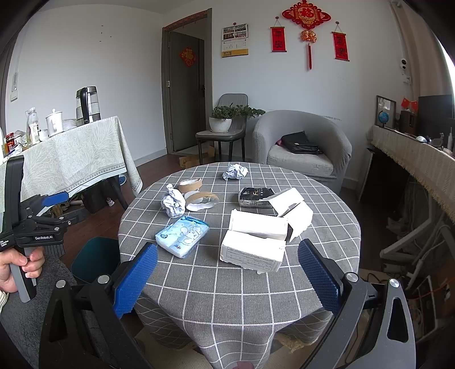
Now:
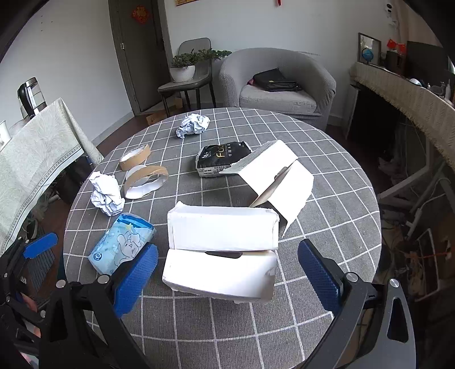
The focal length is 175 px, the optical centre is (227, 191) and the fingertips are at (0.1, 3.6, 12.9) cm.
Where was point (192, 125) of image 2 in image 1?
[236, 171]
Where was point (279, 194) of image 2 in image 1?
[290, 216]
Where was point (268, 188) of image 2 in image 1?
[284, 213]
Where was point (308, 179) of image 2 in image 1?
[310, 212]
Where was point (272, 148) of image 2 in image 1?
[288, 191]
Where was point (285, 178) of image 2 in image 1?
[294, 208]
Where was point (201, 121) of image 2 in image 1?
[242, 171]
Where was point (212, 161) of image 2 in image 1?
[249, 197]
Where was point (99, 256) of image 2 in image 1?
[165, 236]
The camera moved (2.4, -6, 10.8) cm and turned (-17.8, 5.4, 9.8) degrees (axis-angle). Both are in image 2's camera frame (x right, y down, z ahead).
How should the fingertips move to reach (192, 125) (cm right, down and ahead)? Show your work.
In image 1: (236, 171)
Lens distortion: too large to triangulate
Depth by eye ~ 28.9 cm
Right of the camera ~ -6.1 cm
Down from the camera ~ -11.7 cm
Offset = (right, down, depth) - fingertips = (-6.1, -11.7, 28.9) - (0.1, 3.6, 12.9) = (-6.2, -15.3, 16.0) cm
Between the fingers? no
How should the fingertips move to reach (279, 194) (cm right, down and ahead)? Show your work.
In image 1: (290, 216)
Lens distortion: small
Without the rotation = (290, 216) rotated by (17.8, -5.4, -9.8) degrees = (271, 152)
Parallax in y = 152 - 194 = -42 px
Pixels from centre = 152 - 191 = -39 px
Depth = (focal length * move down - pixels from centre * move ahead) / parallax = (175 * (-6) - (-39) * 10.8) / (-42) = (-1050 - (-421.2)) / (-42) = -628.8 / (-42) = 15.0 cm
Right of the camera ~ 4.7 cm
Down from the camera ~ 0.3 cm
Offset = (right, down, depth) - fingertips = (4.7, 0.3, 15.0) - (0.1, 3.6, 12.9) = (4.6, -3.3, 2.1) cm
Between the fingers? no
